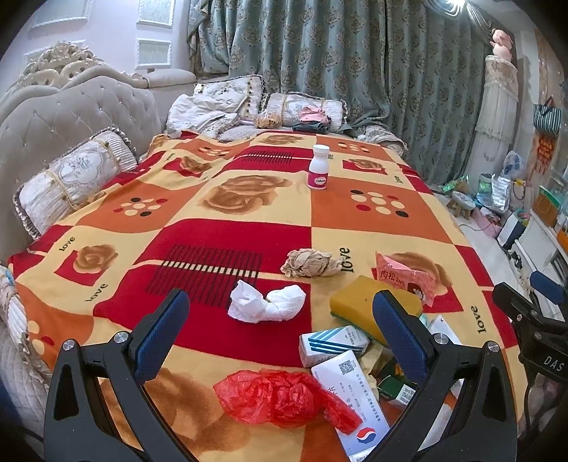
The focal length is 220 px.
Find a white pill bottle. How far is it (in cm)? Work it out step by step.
Pixel: (318, 167)
Edges: (316, 189), (321, 144)
Span in pixels = √((321 - 316)² + (189 - 144)²) = 45 px
True span ≈ 10.8 cm
Distance = focal length · true span / span in pixels = 220 · 10.8 / 45 = 52.8 cm
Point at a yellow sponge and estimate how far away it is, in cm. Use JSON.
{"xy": [359, 299], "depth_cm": 22.3}
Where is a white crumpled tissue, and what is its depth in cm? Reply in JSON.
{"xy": [266, 302], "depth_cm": 24.1}
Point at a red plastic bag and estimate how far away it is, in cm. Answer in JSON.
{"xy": [280, 395], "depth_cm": 14.5}
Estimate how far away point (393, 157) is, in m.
0.845
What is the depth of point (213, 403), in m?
0.161
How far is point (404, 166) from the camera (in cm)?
75.7
